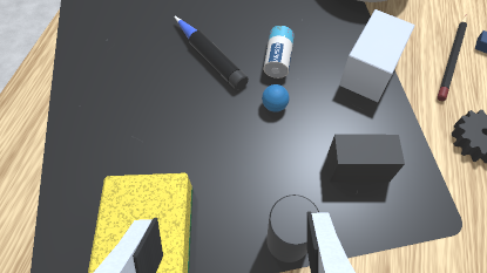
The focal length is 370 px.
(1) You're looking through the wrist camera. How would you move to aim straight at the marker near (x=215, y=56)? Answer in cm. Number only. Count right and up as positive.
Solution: -4.4, 1.4
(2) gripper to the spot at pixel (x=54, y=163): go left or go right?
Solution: left
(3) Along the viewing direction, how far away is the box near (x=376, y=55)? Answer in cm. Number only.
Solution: 34.7
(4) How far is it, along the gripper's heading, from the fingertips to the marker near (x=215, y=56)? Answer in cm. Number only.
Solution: 28.7
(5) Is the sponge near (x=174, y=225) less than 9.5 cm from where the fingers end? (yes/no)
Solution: No
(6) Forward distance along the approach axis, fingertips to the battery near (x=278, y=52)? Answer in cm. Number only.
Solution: 28.3
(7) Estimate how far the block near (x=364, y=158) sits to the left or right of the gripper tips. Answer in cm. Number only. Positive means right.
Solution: 8.7
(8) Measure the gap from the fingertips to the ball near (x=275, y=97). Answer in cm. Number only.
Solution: 24.4
